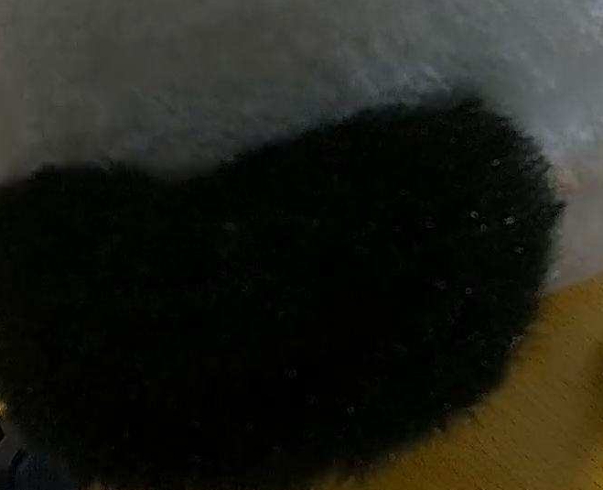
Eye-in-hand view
**From where this photo was taken, how far away is point (537, 471)?**
Somewhere near 0.097 m.

**Depth reading at point (569, 464)?**
Estimated at 0.096 m.

**Depth reading at point (514, 402)?**
Around 0.104 m.

**Find the depth of point (392, 473).**
Looks like 0.103 m.

**For this image, is point (521, 455) less than 0.05 m away from the camera? Answer yes or no.**
No.

**Distance of point (521, 403) from the lens?**
The camera is 0.104 m from point (521, 403).

**I'd like the distance from the camera to point (410, 459).**
It's 0.103 m away.

